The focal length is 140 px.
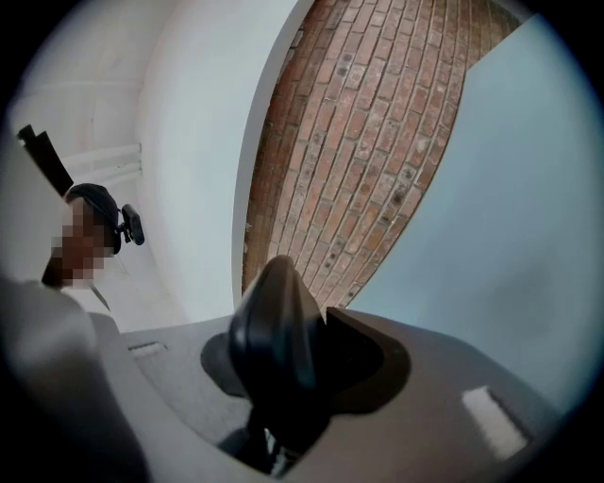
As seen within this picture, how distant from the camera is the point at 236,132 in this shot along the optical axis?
1.341 feet

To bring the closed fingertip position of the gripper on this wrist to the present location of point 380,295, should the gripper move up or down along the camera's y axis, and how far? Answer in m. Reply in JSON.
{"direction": "down", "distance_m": 0.159}

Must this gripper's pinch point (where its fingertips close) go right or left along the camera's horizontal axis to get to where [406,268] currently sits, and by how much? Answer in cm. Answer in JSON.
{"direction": "right", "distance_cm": 31.9}

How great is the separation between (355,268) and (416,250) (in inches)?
11.36

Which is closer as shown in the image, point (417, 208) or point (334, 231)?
point (417, 208)

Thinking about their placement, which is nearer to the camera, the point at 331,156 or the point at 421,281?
the point at 421,281

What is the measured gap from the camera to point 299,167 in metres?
0.521

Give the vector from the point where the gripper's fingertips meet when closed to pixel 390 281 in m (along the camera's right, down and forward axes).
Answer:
(0.303, 0.102, 0.334)

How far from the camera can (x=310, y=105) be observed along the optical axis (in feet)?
1.344

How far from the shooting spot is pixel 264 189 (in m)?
0.612

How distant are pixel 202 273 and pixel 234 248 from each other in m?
0.489

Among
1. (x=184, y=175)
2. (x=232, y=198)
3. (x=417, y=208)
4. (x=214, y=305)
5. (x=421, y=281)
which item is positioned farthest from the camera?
(x=214, y=305)

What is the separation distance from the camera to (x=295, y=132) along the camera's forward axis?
470 mm

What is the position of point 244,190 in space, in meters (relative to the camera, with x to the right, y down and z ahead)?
(-0.251, -0.197, 0.559)

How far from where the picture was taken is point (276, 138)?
50.1 centimetres

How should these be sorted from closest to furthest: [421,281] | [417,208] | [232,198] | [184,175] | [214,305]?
[421,281] → [417,208] → [232,198] → [184,175] → [214,305]

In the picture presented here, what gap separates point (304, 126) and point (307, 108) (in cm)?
7.4

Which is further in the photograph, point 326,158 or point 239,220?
point 239,220

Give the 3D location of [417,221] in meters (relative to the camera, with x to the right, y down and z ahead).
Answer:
(0.375, -0.052, 0.402)

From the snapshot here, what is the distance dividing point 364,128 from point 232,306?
126.0cm

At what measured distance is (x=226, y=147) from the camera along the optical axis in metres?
0.444

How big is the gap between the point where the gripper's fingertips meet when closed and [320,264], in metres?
0.572

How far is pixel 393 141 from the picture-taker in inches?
14.66

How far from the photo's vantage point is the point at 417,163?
369 mm

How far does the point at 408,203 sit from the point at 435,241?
7.52 inches

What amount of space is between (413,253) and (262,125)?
0.687 m

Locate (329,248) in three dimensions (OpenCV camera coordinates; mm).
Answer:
(109, 51, 616)
